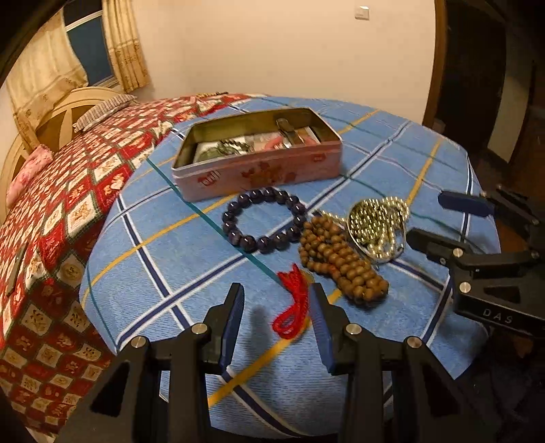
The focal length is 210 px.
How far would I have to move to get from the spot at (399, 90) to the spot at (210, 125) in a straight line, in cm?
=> around 119.0 cm
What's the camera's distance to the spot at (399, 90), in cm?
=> around 83.7 cm
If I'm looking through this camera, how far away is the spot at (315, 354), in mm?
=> around 115 mm
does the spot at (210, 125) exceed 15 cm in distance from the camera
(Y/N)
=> Y
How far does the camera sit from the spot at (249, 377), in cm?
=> around 10.8 cm
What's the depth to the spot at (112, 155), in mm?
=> around 378 mm
